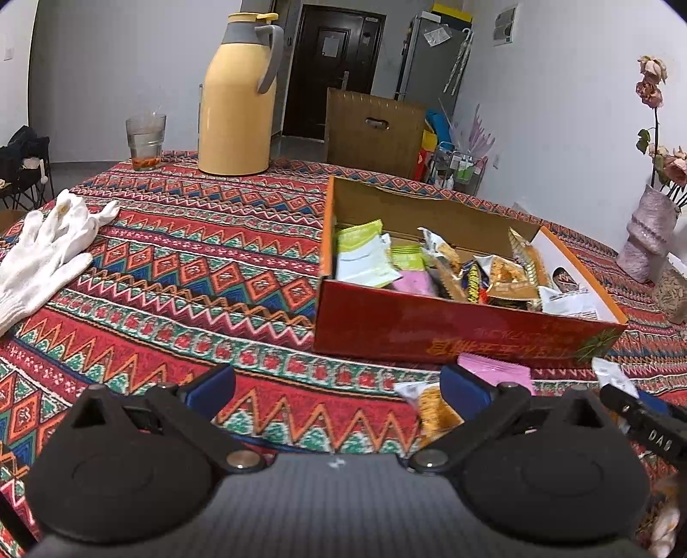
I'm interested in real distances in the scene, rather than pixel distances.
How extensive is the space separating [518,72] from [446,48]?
121.3cm

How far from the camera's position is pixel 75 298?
0.23 meters

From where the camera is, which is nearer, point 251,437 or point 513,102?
point 251,437

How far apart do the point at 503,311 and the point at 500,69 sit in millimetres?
2314

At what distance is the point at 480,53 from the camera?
1945 millimetres

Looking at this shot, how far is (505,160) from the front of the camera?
161.0 cm

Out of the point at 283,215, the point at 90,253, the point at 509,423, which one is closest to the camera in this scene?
the point at 509,423

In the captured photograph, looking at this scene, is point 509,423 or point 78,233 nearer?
point 509,423

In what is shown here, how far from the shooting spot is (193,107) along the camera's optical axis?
2.26m

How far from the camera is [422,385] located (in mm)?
227

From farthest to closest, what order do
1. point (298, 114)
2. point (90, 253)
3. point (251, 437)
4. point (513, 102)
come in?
point (298, 114), point (513, 102), point (90, 253), point (251, 437)

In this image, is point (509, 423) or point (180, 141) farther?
point (180, 141)

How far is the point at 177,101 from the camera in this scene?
2.21 metres

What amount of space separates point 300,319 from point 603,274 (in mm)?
649

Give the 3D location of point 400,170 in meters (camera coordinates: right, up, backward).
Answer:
(0.242, 0.451, -1.176)

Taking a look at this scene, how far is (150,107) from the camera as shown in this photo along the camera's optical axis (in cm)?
221.5

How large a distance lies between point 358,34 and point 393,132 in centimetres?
385.0

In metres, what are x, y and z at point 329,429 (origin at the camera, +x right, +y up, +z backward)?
(-0.005, -0.091, -0.192)

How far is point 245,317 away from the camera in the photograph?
0.848 ft

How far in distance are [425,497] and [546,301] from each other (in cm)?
28.3

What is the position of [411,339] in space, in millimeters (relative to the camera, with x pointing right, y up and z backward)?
(53, -39, -229)

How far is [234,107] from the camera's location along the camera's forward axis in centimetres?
46.0

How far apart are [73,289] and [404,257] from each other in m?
0.35
